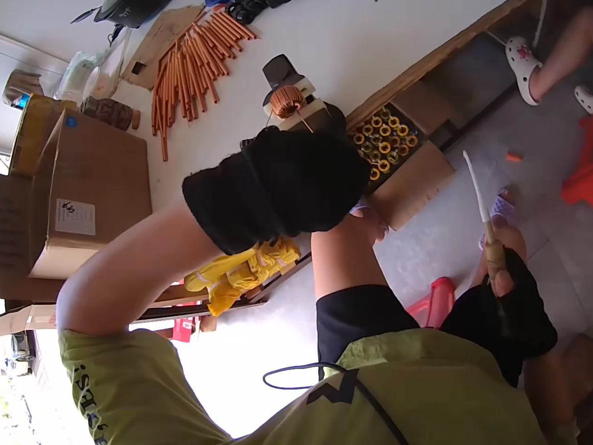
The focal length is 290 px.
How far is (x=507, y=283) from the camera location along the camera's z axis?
227 millimetres

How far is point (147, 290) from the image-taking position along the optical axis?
20.9 centimetres

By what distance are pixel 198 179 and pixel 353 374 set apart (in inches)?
8.59

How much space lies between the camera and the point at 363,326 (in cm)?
43.6

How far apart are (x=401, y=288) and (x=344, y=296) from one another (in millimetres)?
549

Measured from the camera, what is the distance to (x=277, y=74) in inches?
11.48

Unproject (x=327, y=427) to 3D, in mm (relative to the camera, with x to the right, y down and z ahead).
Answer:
(24, 162, 183)

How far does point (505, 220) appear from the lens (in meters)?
0.747

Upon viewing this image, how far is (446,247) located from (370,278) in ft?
1.653

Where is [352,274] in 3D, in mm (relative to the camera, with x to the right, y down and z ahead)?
(102, 96, 517)

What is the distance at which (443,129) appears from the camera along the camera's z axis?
2.765 ft

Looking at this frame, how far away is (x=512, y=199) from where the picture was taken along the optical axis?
766 mm

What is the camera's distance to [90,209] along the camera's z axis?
14.15 inches

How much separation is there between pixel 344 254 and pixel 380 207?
0.393 meters

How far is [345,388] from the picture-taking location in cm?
22.4

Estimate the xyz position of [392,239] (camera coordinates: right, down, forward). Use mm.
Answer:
(337, 62, 970)
